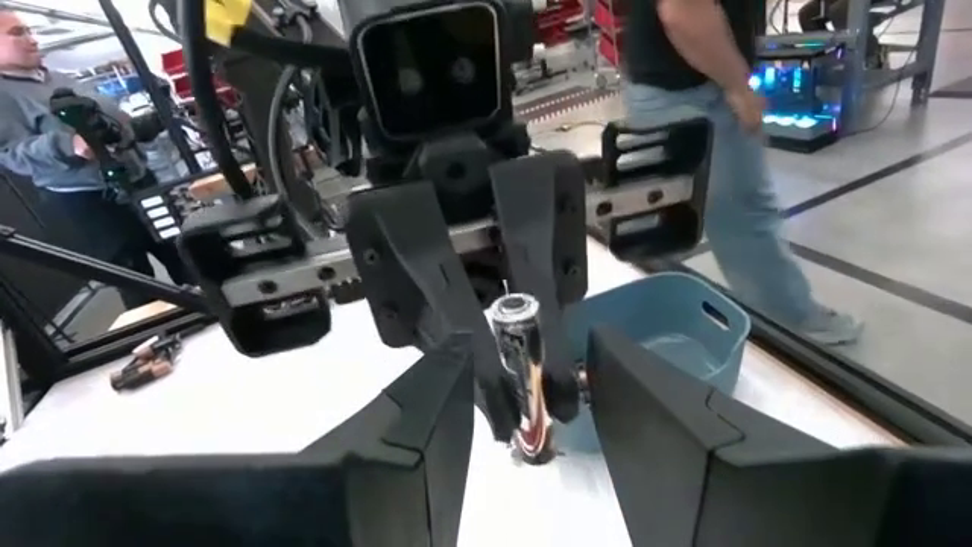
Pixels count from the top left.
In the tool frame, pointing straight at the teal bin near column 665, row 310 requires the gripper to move down.
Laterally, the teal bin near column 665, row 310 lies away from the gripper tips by 5.7 inches to the right.
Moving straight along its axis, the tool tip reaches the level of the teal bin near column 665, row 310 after 11.3 inches.
